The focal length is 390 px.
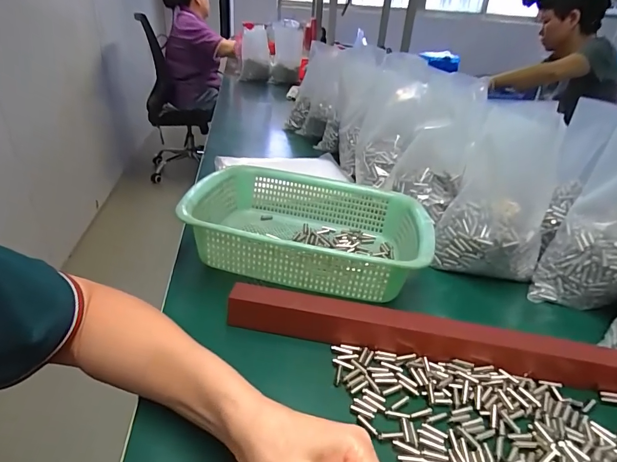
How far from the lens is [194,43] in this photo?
7.252 ft

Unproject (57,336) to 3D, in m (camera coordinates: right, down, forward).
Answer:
(-0.193, 0.081, 0.298)

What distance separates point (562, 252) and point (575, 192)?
0.104m

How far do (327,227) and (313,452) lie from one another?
0.394m

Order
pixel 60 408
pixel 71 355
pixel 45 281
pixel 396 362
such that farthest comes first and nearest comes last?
pixel 60 408 → pixel 396 362 → pixel 71 355 → pixel 45 281

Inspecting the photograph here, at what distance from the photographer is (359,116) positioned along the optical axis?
2.656 feet

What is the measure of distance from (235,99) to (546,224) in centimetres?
123.3

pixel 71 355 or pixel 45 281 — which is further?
pixel 71 355

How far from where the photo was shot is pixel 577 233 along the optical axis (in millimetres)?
476

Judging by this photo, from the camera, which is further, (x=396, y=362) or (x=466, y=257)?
(x=466, y=257)

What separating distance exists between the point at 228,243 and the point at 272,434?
0.232 m

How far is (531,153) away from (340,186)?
0.842 feet

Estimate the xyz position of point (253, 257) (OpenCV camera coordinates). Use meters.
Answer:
(-0.062, 0.030, 0.430)

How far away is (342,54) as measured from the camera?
1047 mm

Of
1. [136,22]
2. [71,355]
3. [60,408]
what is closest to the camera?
[71,355]

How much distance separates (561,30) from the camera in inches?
55.47

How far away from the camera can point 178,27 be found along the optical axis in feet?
7.107

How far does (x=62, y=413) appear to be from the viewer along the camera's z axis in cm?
48.6

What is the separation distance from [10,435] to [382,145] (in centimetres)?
70.7

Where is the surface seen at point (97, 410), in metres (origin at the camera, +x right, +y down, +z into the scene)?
(-0.272, 0.232, 0.500)

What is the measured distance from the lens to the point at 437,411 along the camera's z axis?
33.6cm

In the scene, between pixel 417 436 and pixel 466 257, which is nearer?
pixel 417 436

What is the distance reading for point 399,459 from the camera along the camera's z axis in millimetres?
295
